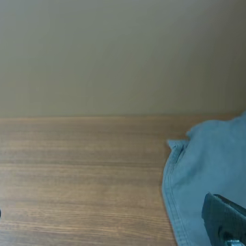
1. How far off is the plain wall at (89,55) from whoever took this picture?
Estimated at 54.5 cm.
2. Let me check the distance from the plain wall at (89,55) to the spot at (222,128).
34.1 cm
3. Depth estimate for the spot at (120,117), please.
Around 62.5 cm.
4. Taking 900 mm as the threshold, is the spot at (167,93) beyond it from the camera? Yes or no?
No.
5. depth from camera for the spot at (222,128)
Around 42.2 cm.
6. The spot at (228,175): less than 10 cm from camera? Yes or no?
No.
